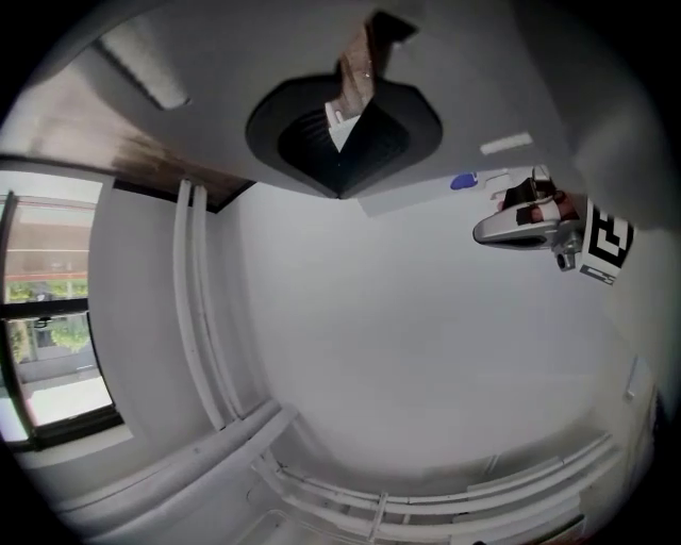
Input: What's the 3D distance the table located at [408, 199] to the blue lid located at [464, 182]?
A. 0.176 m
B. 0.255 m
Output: B.
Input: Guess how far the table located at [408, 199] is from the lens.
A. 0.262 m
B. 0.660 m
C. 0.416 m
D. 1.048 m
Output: B.
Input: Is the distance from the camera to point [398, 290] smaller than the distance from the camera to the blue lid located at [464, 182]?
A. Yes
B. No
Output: B.
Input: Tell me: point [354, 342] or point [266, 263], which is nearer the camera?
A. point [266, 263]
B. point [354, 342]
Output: B.
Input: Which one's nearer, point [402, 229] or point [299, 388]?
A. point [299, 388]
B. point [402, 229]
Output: B.
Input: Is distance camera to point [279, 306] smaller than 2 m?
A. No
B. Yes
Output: B.
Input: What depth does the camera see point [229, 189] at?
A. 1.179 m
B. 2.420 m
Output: A.
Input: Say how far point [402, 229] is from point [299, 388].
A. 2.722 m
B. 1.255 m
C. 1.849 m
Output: B.
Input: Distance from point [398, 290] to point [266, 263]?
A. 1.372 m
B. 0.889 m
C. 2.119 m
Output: B.
